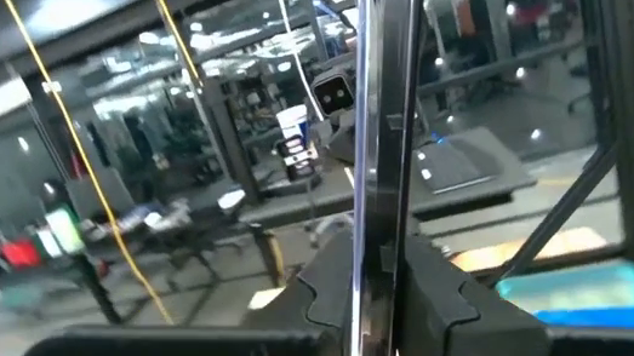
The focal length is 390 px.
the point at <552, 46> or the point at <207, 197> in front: the point at <207, 197>
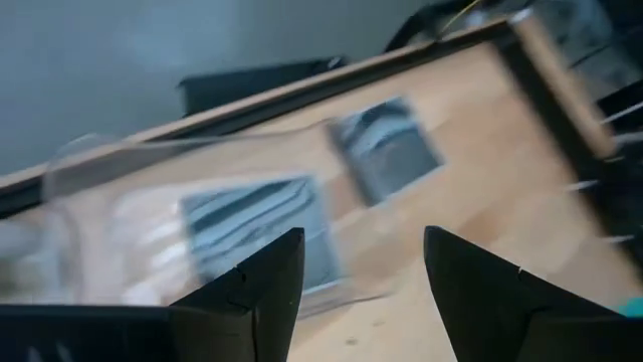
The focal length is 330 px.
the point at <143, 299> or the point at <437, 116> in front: the point at <143, 299>
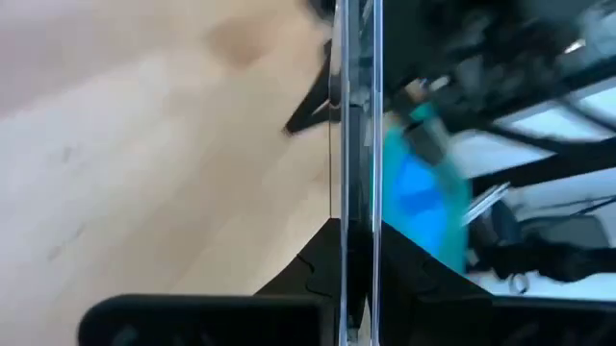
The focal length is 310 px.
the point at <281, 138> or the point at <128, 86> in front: the point at <128, 86>
